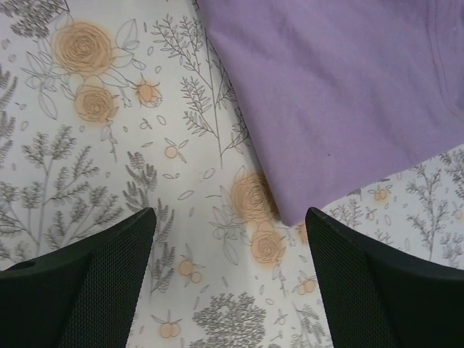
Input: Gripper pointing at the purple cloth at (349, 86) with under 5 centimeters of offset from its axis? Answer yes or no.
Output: No.
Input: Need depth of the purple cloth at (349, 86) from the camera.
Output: 23.7 centimeters.
